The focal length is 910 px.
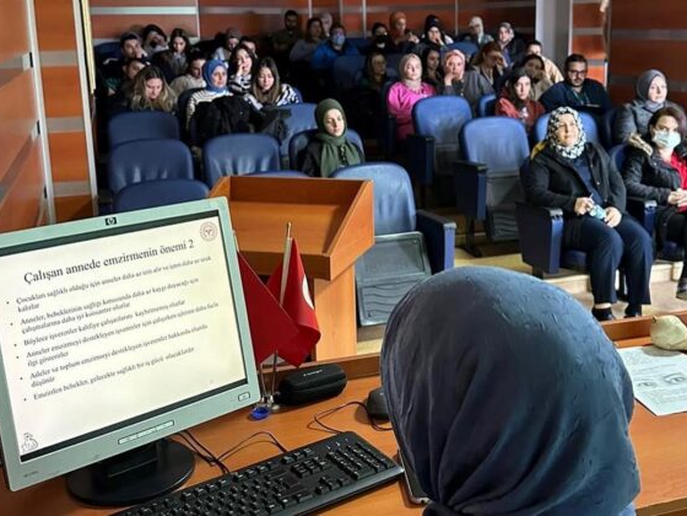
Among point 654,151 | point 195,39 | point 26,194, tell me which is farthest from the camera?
point 195,39

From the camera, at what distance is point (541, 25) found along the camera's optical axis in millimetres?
10084

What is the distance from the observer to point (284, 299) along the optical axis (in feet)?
6.18

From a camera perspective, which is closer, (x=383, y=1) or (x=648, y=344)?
(x=648, y=344)

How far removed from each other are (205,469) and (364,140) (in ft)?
22.5

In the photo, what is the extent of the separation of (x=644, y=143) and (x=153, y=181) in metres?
2.62

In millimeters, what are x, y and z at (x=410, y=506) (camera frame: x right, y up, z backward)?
(105, -391, -1422)

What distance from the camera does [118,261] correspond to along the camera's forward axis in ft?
4.80

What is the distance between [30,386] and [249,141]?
3785 mm

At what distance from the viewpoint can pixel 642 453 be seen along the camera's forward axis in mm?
1538

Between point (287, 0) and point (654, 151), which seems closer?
point (654, 151)

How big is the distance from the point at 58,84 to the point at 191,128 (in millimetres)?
1236

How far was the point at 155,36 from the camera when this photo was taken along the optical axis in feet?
31.5

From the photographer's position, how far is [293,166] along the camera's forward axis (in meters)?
5.14

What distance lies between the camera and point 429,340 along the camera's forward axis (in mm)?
941

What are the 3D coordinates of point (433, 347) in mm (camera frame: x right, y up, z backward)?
(93, -92, -933)

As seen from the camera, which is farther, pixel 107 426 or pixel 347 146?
pixel 347 146

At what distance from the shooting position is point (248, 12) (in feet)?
38.4

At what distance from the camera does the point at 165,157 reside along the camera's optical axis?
4.89 metres

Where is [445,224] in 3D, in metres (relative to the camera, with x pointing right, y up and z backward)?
(0.49, 0.16, -4.28)

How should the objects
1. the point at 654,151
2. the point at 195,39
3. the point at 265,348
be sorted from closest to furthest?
the point at 265,348 → the point at 654,151 → the point at 195,39

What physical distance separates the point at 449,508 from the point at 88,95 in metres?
5.08

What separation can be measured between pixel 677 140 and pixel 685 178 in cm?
21
